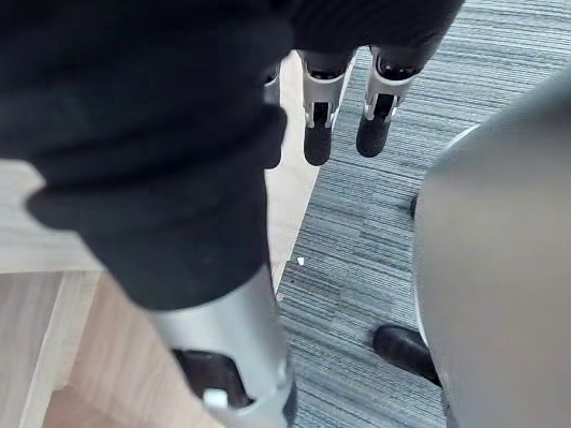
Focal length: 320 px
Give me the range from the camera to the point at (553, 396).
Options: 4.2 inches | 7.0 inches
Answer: 4.2 inches
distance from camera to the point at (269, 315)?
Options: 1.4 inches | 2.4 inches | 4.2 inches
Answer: 2.4 inches
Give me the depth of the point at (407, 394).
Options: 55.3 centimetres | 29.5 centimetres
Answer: 55.3 centimetres
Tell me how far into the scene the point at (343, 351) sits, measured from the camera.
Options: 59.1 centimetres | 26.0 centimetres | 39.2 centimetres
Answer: 59.1 centimetres
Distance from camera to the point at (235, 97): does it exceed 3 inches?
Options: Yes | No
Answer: No
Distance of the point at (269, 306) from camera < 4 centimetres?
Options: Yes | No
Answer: No
